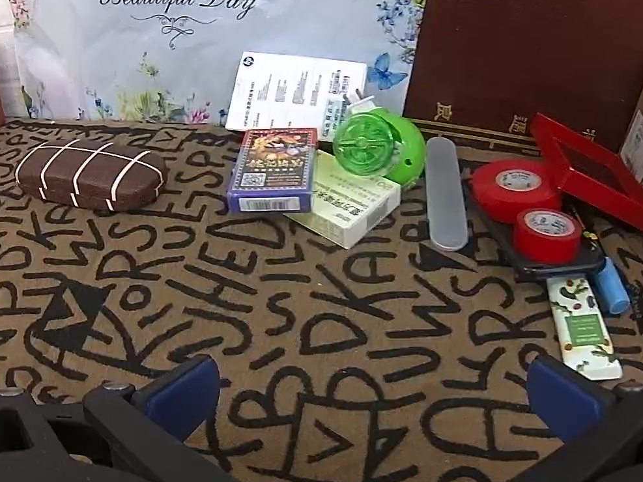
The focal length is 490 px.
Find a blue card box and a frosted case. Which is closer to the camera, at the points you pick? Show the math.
Blue card box: pixel (273, 179), depth ≈ 33.0 cm
Frosted case: pixel (446, 204), depth ≈ 36.5 cm
Depths: 33.0 < 36.5
Answer: blue card box
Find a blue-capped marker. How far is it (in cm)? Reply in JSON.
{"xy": [614, 290], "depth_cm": 30.1}
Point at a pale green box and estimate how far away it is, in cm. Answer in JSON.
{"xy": [345, 208], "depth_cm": 33.6}
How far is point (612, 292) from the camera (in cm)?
30.0
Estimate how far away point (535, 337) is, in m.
0.287
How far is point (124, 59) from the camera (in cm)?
43.7
